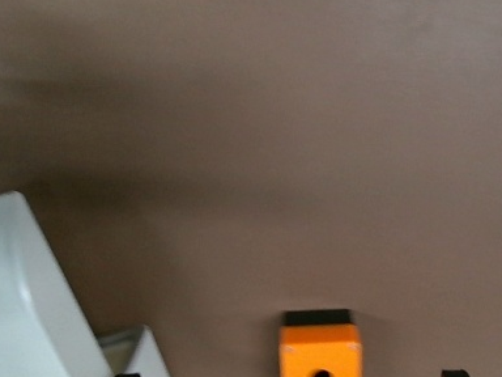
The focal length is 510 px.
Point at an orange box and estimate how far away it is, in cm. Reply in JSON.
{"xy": [320, 351], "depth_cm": 46.9}
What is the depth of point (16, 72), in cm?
43.9
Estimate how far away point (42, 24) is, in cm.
42.9
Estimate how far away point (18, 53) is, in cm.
43.4
